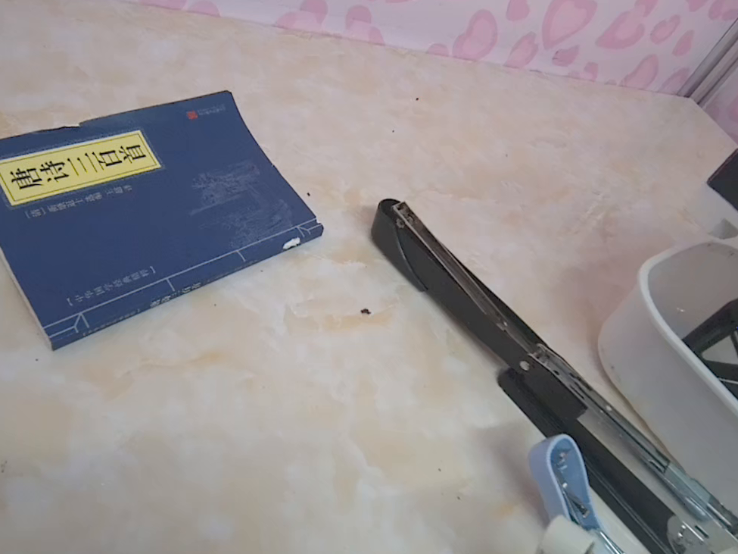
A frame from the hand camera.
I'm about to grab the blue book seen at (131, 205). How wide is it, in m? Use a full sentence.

From the image, the width of the blue book seen at (131, 205) is estimated at 0.179 m.

